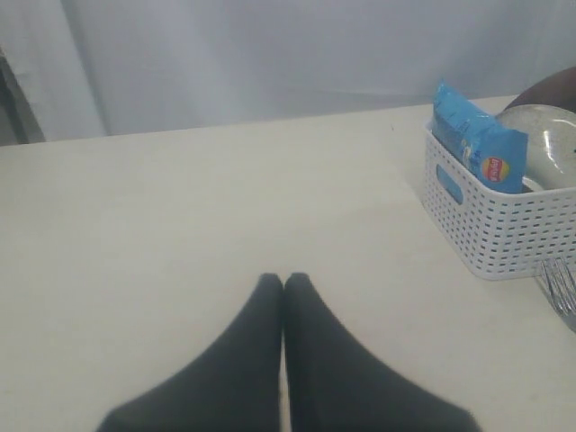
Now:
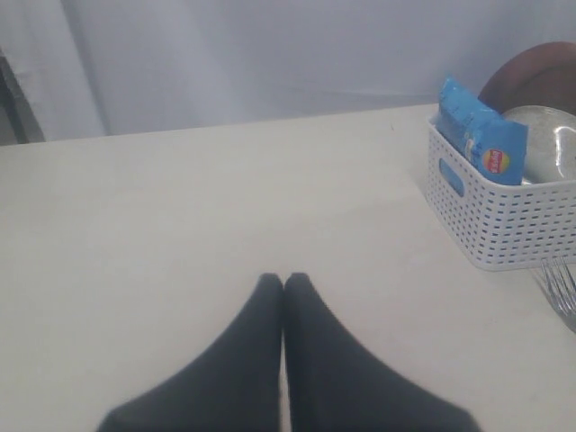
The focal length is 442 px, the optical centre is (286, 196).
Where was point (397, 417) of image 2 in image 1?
on the gripper
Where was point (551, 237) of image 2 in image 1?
[552, 245]
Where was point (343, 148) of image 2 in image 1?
[343, 151]
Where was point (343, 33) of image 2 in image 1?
[344, 34]
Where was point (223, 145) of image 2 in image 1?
[222, 147]
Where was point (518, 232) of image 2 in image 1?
[519, 241]
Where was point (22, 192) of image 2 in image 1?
[19, 194]
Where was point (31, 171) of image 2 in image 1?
[29, 173]
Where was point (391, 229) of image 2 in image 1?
[390, 234]
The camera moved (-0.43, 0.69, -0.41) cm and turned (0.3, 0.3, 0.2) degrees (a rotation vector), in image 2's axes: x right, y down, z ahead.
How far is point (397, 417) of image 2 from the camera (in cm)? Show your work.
In image 1: it moves with the camera, so can't triangulate
Estimated depth ~ 5.4 cm
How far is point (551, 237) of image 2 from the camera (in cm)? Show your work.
In image 1: (552, 245)
Lens distortion: small
With the camera's turn undone = (552, 245) rotated by (-0.3, -0.3, -0.2) degrees = (549, 246)
Parallax in y = 246 - 237 = 9 px, too small to triangulate
Estimated depth ~ 35.2 cm
